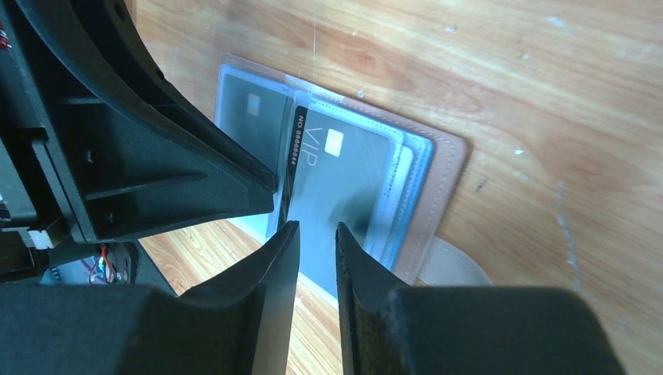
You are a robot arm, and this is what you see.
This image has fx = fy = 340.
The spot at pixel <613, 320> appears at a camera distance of 10.5 cm.
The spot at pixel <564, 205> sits 10.8 cm from the camera.
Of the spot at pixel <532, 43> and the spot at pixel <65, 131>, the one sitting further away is the spot at pixel <65, 131>.
